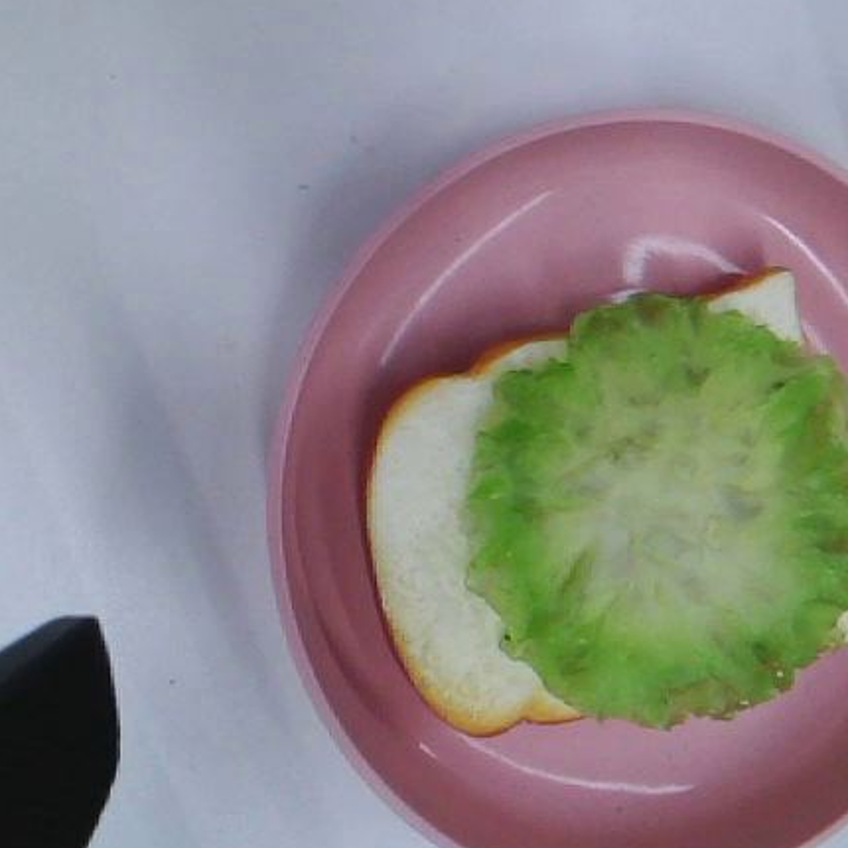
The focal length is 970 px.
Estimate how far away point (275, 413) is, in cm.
26.4
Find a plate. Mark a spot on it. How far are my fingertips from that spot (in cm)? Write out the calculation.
Where the fingertips would meet: at (496, 680), depth: about 12.1 cm
Plate: at (586, 210), depth: about 27.3 cm
Forward = object depth - fingertip depth = 27.3 - 12.1 = 15.2 cm
Right of the fingertips: about 2.5 cm
Down from the fingertips: about -9.2 cm
Straight-line distance = sqrt(forward^2 + right^2 + down^2) = sqrt(15.2^2 + 2.5^2 + (-9.2)^2) = 17.9 cm
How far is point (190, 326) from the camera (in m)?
0.258
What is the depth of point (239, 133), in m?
0.259
